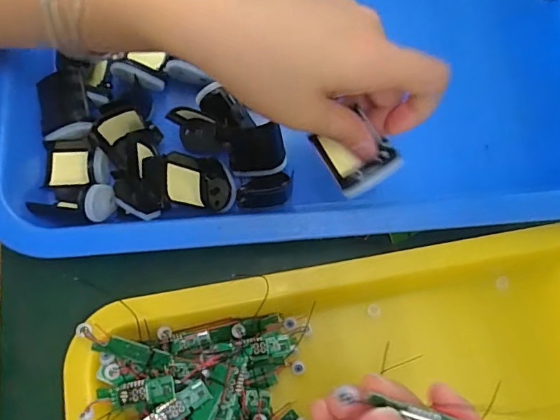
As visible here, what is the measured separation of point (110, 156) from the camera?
0.313 meters

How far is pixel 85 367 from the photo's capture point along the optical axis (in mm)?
258

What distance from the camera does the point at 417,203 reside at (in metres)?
0.281

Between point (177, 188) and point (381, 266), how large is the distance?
0.425 feet

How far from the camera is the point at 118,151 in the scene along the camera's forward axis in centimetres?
31.5

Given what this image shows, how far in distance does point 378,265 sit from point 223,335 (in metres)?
0.102

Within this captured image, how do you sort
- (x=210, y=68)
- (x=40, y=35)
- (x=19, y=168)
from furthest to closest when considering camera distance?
1. (x=19, y=168)
2. (x=40, y=35)
3. (x=210, y=68)

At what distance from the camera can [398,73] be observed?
214mm

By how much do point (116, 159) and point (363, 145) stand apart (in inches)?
6.49

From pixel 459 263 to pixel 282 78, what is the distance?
153 millimetres

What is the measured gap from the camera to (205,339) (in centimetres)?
29.0

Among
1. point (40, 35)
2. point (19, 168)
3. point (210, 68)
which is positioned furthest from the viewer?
point (19, 168)

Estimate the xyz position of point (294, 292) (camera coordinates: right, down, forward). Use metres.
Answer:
(0.008, 0.047, 0.272)

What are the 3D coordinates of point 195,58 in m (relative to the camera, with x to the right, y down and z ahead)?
(-0.038, -0.068, 0.214)

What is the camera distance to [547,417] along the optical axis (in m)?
0.291

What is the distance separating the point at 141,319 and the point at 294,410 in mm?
103

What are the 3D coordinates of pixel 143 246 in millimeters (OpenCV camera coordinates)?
(-77, 21, 271)

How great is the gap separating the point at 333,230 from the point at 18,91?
0.704 feet

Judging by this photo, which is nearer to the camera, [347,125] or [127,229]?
[347,125]

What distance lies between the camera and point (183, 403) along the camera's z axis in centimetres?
26.0

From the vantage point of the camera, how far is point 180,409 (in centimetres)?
25.9

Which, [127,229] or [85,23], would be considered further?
[127,229]
